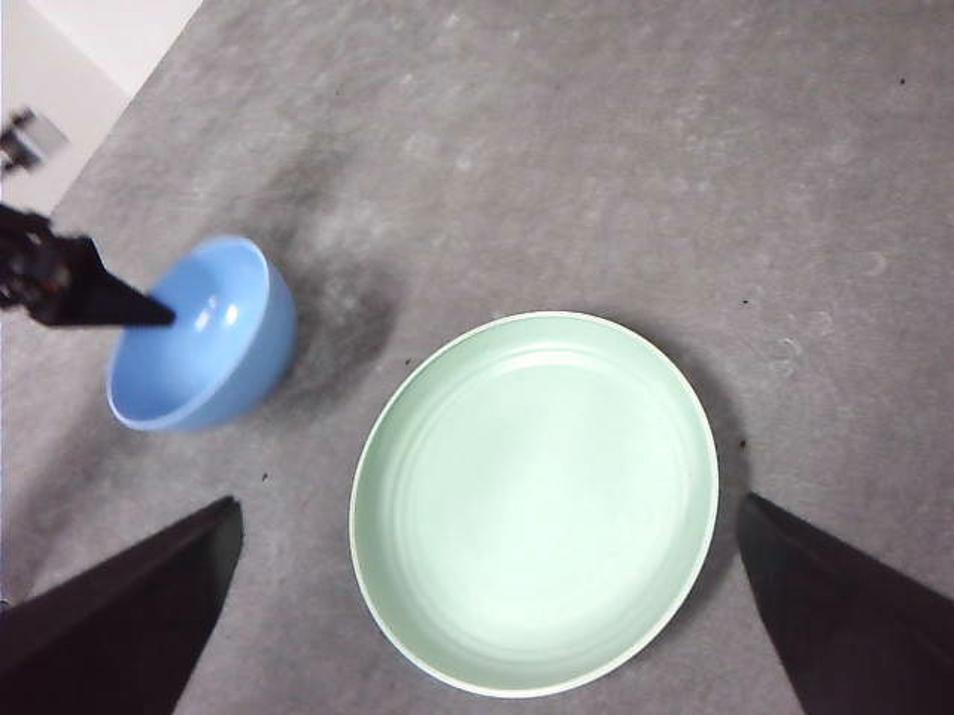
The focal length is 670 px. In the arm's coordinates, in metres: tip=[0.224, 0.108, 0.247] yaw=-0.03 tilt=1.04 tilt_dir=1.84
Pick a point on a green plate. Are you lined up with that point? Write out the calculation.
Green plate: at (532, 499)
Spot straight below the gripper: (718, 688)
Gap right in the picture: about -0.077 m
Gap up in the picture: about 0.093 m
Picture right, in the arm's axes = (cos(yaw), sin(yaw)) = (cos(-0.03), sin(-0.03)) = (1.000, -0.030)
Picture up, in the arm's axes = (-sin(yaw), cos(yaw)) = (0.030, 1.000)
Move = gap right * picture right + gap up * picture up = -0.077 * (1.000, -0.030) + 0.093 * (0.030, 1.000) = (-0.074, 0.095) m
New position = tip + move = (0.224, 0.108) + (-0.074, 0.095) = (0.150, 0.203) m
Distance to move = sqrt((-0.074)^2 + 0.095^2) = 0.120 m
Lined up (within 0.02 m)? 0.120 >= 0.02, so no
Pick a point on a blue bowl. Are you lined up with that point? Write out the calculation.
Blue bowl: at (203, 334)
Spot straight below the gripper: (718, 688)
Gap right in the picture: about -0.308 m
Gap up in the picture: about 0.240 m
Picture right, in the arm's axes = (cos(yaw), sin(yaw)) = (cos(-0.03), sin(-0.03)) = (1.000, -0.030)
Picture up, in the arm's axes = (-sin(yaw), cos(yaw)) = (0.030, 1.000)
Move = gap right * picture right + gap up * picture up = -0.308 * (1.000, -0.030) + 0.240 * (0.030, 1.000) = (-0.301, 0.249) m
New position = tip + move = (0.224, 0.108) + (-0.301, 0.249) = (-0.077, 0.357) m
Distance to move = sqrt((-0.301)^2 + 0.249^2) = 0.391 m
Lined up (within 0.02 m)? 0.391 >= 0.02, so no
